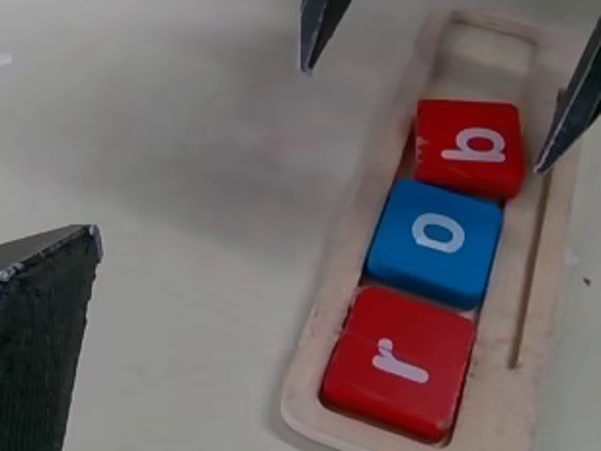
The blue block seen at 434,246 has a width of 2.9 cm.
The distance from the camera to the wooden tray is 24.4 cm.
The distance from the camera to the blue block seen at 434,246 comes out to 19.2 cm.
